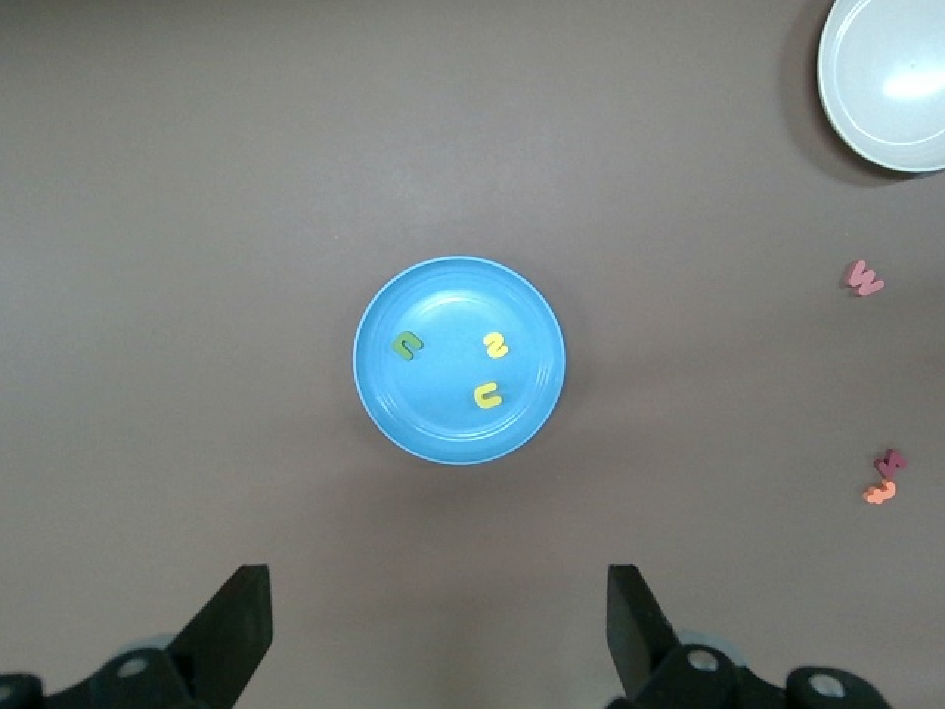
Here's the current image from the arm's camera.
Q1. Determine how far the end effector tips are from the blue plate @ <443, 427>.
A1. 39.6 centimetres

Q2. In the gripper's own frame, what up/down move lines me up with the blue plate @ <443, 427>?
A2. 3.7 centimetres down

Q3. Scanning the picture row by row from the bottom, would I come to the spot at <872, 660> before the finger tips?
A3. yes

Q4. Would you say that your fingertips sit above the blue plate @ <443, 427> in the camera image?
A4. no

